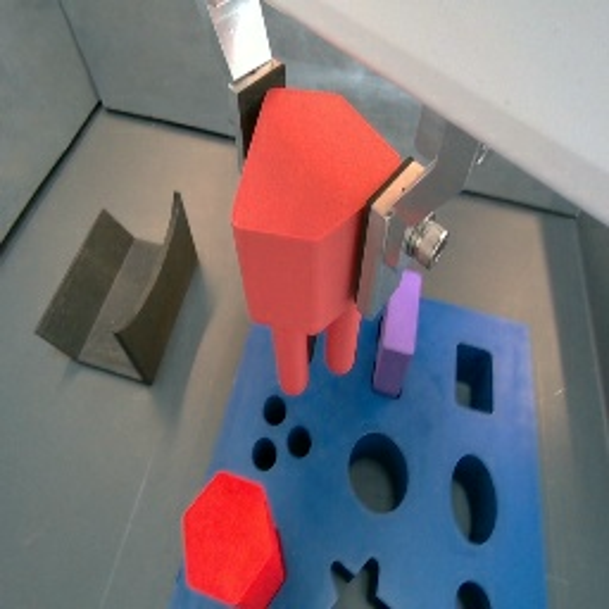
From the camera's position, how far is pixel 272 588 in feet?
0.686

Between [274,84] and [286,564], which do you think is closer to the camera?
[274,84]

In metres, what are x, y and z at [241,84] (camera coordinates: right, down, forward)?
(-0.021, -0.063, 0.141)

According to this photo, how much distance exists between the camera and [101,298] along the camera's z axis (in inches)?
14.99

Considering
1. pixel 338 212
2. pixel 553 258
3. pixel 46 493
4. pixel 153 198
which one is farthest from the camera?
pixel 153 198

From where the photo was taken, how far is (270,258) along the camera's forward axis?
0.385 feet

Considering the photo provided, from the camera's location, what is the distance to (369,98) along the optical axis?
0.449 m

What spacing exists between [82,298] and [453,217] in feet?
1.336

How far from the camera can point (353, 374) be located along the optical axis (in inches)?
11.70

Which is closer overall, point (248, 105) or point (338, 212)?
point (338, 212)

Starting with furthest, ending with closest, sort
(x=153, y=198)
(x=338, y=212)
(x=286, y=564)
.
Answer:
(x=153, y=198)
(x=286, y=564)
(x=338, y=212)

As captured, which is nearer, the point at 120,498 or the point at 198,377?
the point at 120,498

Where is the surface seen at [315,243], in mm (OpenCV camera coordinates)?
(5, -13, 109)

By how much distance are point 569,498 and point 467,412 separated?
0.365 ft

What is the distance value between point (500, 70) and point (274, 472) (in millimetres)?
243

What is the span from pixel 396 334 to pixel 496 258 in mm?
221

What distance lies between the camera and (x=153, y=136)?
0.502 metres

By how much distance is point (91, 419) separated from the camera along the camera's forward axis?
0.337 meters

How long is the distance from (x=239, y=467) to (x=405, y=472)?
122 millimetres

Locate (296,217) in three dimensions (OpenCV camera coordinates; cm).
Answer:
(0.0, -2.0, 11.3)

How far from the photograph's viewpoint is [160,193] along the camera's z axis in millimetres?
456

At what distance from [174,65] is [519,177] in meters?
0.448

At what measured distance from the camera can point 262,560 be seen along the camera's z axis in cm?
15.2
